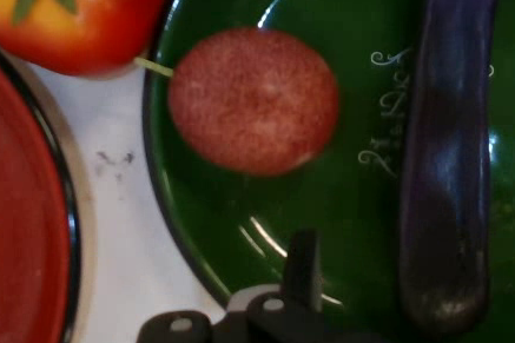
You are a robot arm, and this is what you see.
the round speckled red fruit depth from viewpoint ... 264 mm
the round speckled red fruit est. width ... 66 mm
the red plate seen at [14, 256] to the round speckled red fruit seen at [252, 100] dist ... 147 mm
